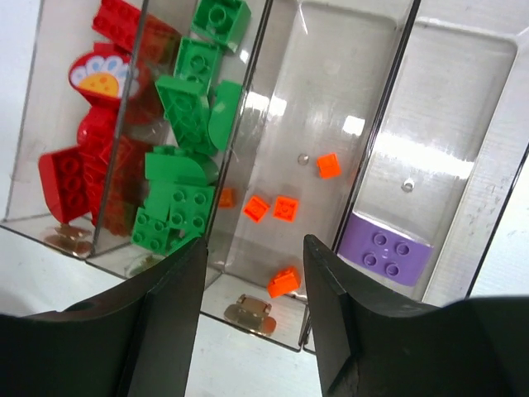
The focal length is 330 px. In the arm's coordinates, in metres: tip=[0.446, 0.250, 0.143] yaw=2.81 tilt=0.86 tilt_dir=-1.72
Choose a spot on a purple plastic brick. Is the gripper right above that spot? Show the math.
Purple plastic brick: at (383, 251)
Going straight down, the gripper lands at: (286, 222)
Gap right in the picture ≈ 0.067 m
Gap up in the picture ≈ -0.020 m
Picture right, in the arm's axes = (cos(yaw), sin(yaw)) = (cos(2.81), sin(2.81)) = (-0.946, 0.326)
Picture up, in the arm's axes = (-sin(yaw), cos(yaw)) = (-0.326, -0.946)
Move = gap right * picture right + gap up * picture up = 0.067 * (-0.946, 0.326) + (-0.020) * (-0.326, -0.946) = (-0.057, 0.041) m
Goal = tip + move = (0.446, 0.250) + (-0.057, 0.041) = (0.389, 0.291) m
Distance to move = sqrt((-0.057)^2 + 0.041^2) = 0.070 m
Lined up (within 0.02 m)? 0.070 >= 0.02, so no
